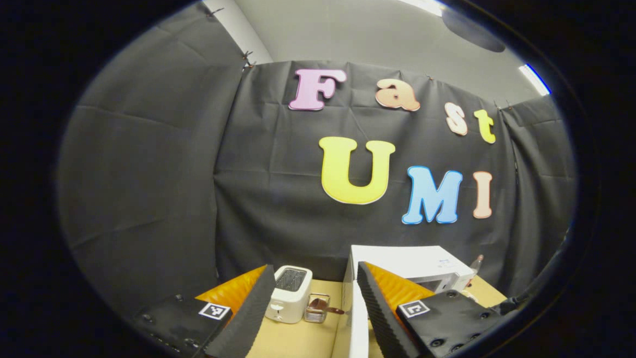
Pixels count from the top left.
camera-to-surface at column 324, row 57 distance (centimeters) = 186
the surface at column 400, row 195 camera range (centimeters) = 75
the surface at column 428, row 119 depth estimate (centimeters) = 75
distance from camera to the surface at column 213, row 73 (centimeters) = 61
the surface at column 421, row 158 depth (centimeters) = 75
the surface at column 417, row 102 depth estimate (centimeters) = 77
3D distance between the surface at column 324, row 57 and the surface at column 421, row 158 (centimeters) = 214
